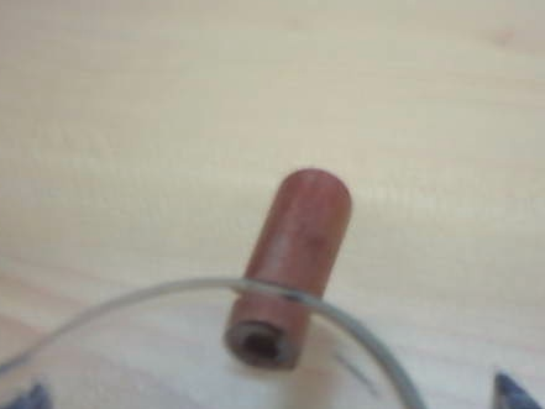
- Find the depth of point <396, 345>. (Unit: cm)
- approx. 13.8 cm
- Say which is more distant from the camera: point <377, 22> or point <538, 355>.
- point <377, 22>
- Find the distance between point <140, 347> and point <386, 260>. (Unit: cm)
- approx. 6.7 cm
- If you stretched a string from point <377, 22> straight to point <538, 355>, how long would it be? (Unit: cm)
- approx. 17.1 cm
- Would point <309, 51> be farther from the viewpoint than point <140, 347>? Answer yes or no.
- yes
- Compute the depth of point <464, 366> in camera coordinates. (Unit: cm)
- approx. 13.2 cm
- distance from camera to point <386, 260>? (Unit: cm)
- approx. 15.6 cm
